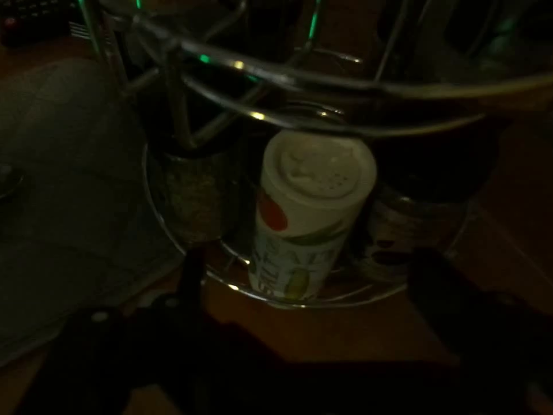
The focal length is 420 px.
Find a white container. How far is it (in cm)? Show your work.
Pixel: (317, 176)
Opposite edges: (256, 209), (353, 224)
Size in the image = √((353 − 256)² + (224 − 209)²) = 98 px
Physical size ≈ 3.5 cm
Distance = focal length × physical size / size in the image = 420 × 3.5 / 98 = 15.0 cm
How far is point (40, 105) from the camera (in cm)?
29.9
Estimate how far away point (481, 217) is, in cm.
25.4
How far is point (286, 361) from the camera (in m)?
0.214
